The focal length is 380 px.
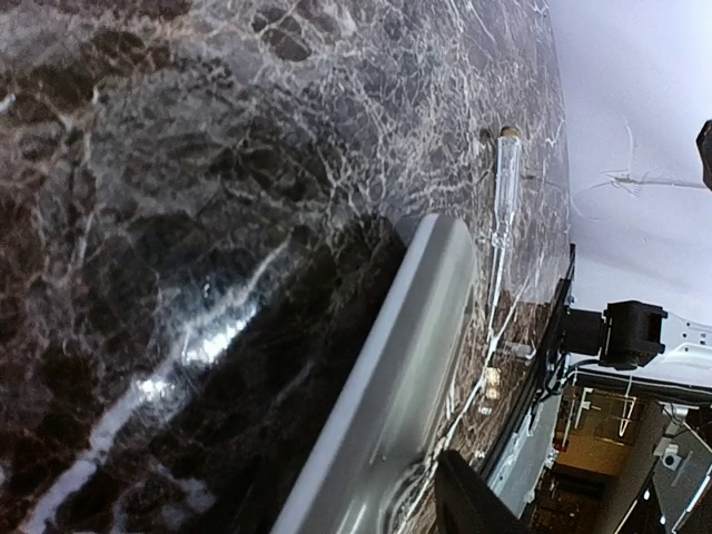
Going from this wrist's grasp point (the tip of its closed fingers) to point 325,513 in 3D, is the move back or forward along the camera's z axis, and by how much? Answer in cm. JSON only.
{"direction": "back", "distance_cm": 2.7}

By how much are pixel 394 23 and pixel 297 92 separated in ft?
0.207

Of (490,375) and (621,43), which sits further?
(621,43)

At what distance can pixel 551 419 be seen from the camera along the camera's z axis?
0.636 m

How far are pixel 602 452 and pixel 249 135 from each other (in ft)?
15.584

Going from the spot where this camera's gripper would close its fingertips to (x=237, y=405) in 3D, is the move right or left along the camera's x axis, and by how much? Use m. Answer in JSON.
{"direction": "left", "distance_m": 0.029}

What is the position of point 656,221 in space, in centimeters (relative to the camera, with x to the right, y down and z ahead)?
(53.8, -8.1, 50.7)

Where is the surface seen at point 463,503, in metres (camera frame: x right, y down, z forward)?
(0.024, 0.048, 0.066)

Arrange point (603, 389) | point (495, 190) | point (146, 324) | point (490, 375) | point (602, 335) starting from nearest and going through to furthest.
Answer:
1. point (146, 324)
2. point (495, 190)
3. point (490, 375)
4. point (602, 335)
5. point (603, 389)

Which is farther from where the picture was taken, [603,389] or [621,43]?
[603,389]

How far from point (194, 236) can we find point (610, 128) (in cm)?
67.0

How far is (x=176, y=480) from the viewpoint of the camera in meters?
0.074

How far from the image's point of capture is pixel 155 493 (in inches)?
2.73

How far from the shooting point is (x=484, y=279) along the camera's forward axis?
8.41 inches

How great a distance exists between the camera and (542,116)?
334mm

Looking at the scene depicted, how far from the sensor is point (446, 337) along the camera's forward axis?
0.368ft

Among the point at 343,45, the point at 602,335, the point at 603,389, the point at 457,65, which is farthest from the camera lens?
the point at 603,389

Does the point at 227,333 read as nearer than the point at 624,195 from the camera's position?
Yes

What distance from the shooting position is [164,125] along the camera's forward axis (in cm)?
6.6

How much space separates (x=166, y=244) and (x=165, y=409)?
0.116 ft

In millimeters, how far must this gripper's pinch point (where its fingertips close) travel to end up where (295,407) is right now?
25

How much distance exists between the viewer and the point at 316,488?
0.217ft

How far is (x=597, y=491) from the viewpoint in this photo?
3.143 meters

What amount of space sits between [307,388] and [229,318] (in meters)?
0.036

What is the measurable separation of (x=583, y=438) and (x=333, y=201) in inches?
182.15

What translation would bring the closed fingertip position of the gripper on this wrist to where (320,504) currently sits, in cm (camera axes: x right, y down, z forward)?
(-0.8, -0.8, -2.7)

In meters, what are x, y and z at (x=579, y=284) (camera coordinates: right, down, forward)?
(0.453, 0.030, 0.650)
